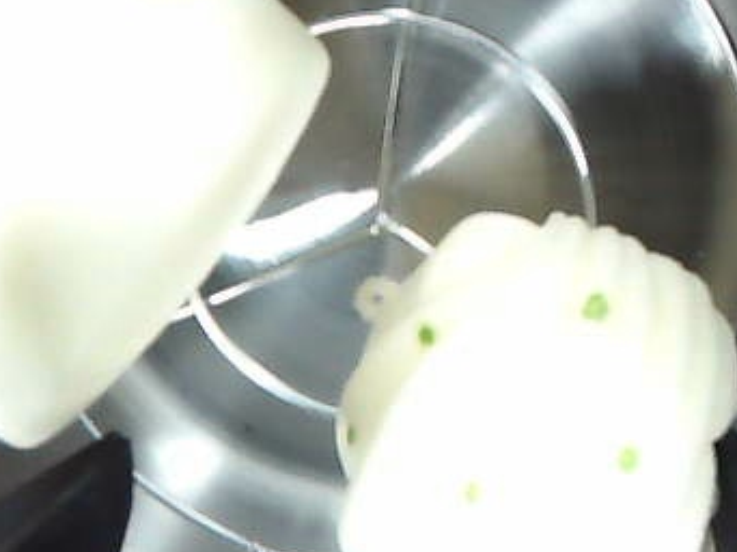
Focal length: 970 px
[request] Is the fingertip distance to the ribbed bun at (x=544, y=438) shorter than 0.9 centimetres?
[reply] no
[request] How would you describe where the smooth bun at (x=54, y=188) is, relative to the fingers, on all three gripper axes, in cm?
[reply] left by 3.7 / up by 4.1 / back by 1.2
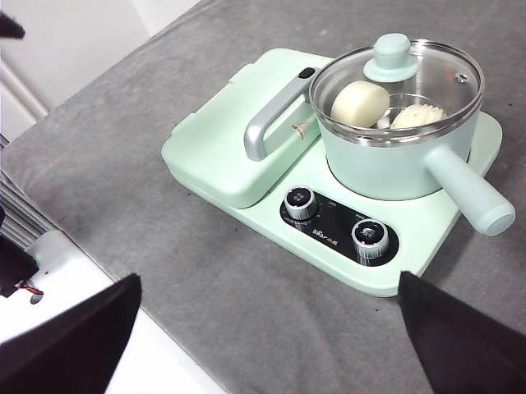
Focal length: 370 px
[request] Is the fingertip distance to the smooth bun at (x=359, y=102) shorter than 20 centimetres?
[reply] no
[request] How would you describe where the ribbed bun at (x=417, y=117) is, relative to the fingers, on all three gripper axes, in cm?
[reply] right by 14.2 / up by 1.3 / forward by 25.8
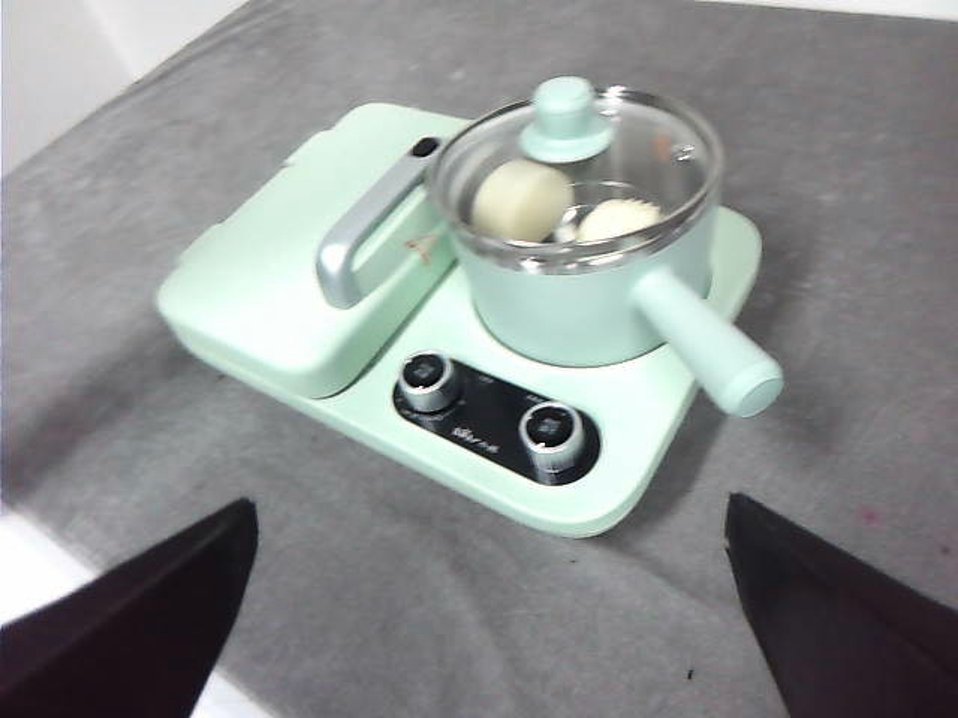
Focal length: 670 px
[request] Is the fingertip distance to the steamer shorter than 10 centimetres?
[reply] no
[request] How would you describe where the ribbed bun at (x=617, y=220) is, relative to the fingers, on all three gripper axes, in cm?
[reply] right by 7.0 / up by 0.7 / forward by 27.4
